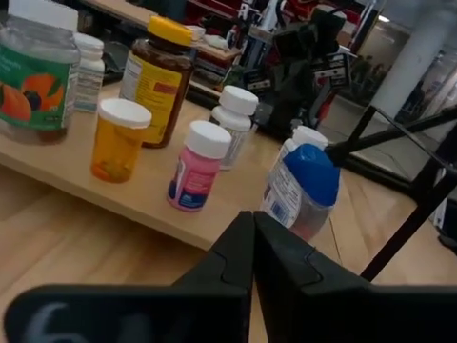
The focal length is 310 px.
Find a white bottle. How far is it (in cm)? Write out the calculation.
Location: (238, 101)
Endpoints: (210, 119), (246, 135)
Size in the image = √((246 - 210)² + (135 - 119)²) = 39 px
True size ≈ 4.7 cm
Depth = focal length · true size / size in the image = 310 · 4.7 / 39 = 37.4 cm
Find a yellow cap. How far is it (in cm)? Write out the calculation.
Location: (164, 28)
Endpoints: (148, 22), (191, 38)
Size in the image = √((191 - 148)² + (38 - 22)²) = 46 px
True size ≈ 4.6 cm
Depth = focal length · true size / size in the image = 310 · 4.6 / 46 = 31.0 cm
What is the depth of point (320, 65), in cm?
51.1
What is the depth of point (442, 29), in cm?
410.7
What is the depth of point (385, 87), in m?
4.475
